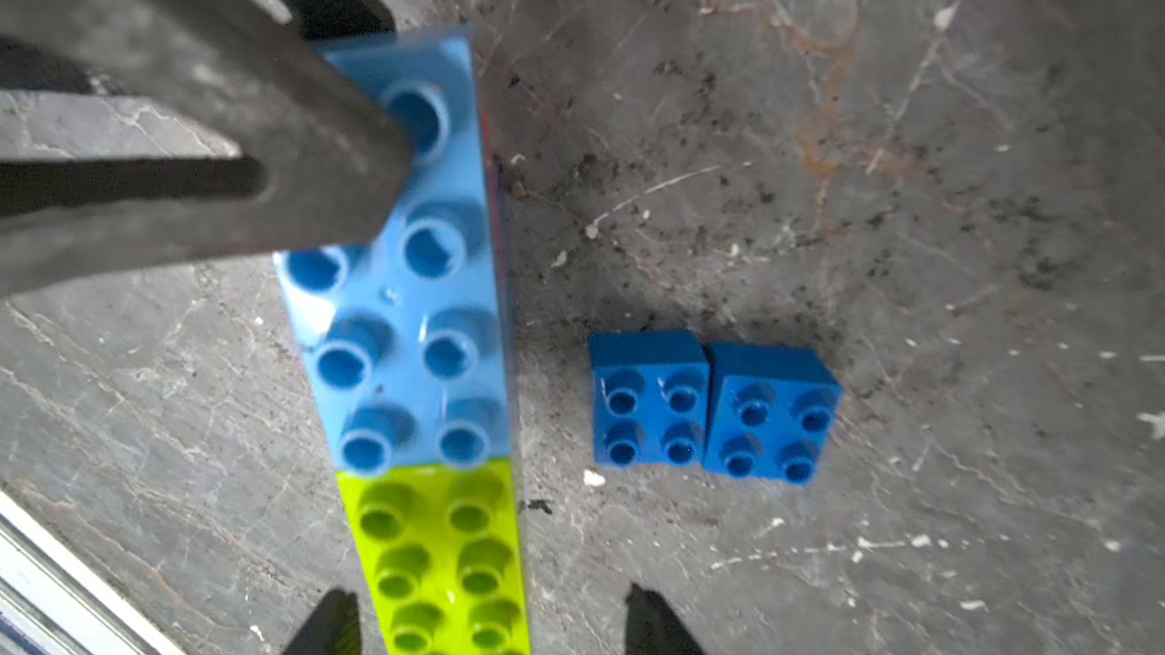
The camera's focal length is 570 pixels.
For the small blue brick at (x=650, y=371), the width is 31 mm.
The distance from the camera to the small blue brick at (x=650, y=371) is 157 mm.
